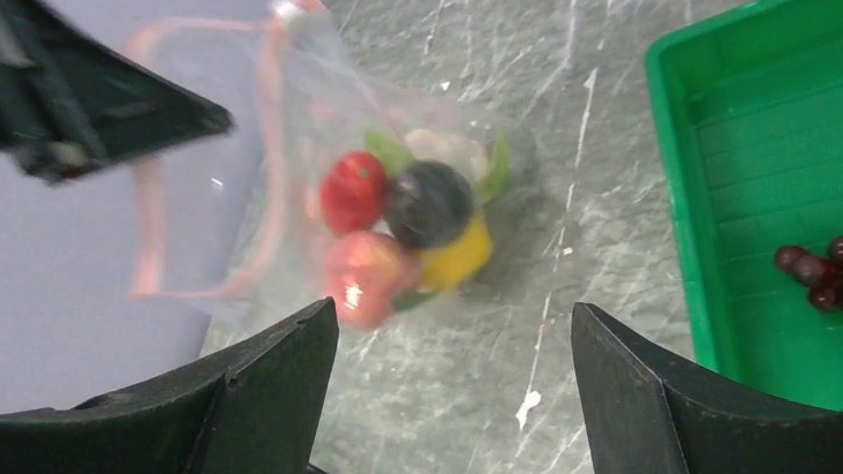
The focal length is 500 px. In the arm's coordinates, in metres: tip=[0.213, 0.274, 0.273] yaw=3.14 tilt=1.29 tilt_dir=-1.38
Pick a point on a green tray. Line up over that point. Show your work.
Green tray: pixel (802, 83)
Where the gripper would land: (677, 386)
Error right in the picture ~ 0.117 m
Error up in the picture ~ 0.205 m
Picture right, in the arm's axes = (cos(yaw), sin(yaw)) = (cos(3.14), sin(3.14)) = (-1.000, 0.002)
Picture up, in the arm's axes = (-sin(yaw), cos(yaw)) = (-0.002, -1.000)
Move = error right * picture right + error up * picture up = 0.117 * (-1.000, 0.002) + 0.205 * (-0.002, -1.000) = (-0.117, -0.205) m
Goal = tip + move = (0.213, 0.274) + (-0.117, -0.205) = (0.096, 0.069) m
Length of the move = sqrt((-0.117)**2 + (-0.205)**2) = 0.236 m
Lined up to begin with (within 0.02 m)? 0.236 >= 0.02, so no
